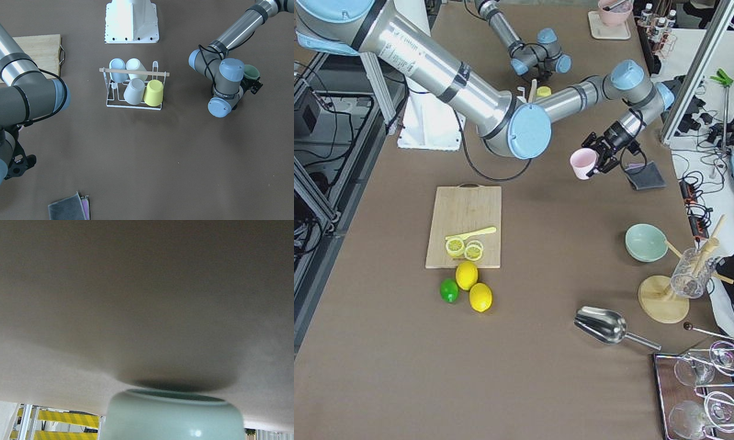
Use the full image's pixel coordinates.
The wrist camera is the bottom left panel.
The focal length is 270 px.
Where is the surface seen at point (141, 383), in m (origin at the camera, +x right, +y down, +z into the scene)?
(-0.003, 0.025, 0.128)

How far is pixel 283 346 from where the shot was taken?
0.058m

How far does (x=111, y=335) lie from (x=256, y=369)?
0.044 meters

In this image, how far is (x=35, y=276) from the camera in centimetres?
3.9

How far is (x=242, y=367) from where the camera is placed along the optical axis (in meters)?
0.078

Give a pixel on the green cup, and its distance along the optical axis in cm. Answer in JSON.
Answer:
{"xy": [169, 435], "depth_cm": 10.0}

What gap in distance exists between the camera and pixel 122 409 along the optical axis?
10.9cm

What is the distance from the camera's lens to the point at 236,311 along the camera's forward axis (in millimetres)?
44

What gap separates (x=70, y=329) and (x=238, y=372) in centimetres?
5.3

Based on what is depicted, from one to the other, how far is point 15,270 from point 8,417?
1.454 meters

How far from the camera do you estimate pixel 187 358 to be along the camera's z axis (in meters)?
0.075

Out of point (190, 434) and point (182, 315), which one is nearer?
point (182, 315)

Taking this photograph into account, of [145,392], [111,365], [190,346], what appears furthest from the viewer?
[145,392]

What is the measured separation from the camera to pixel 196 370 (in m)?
0.089

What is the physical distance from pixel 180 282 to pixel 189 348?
3.1 cm

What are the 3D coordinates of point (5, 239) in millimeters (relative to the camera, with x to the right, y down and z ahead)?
(-16, -11, 31)

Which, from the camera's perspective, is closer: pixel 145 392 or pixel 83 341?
pixel 83 341

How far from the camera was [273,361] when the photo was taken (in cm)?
7.0
